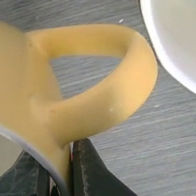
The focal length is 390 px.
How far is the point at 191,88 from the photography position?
5.54 inches

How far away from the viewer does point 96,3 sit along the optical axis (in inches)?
9.64

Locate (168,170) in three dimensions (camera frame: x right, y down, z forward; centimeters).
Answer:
(5.2, 5.4, 29.4)

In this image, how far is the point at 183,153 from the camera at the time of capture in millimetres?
287

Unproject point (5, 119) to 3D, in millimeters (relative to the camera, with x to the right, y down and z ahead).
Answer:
(-24, 6, 100)

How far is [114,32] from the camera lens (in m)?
0.14

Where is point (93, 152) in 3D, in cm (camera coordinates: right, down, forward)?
(-0.2, 1.7, 12.3)

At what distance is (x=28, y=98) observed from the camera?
0.376 ft

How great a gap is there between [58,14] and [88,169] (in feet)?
0.53

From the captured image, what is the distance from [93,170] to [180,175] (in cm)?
20.2

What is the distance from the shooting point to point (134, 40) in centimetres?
12.7

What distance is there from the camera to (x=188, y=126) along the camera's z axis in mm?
278

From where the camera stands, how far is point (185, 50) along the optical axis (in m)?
0.15

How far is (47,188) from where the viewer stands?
9.3 centimetres
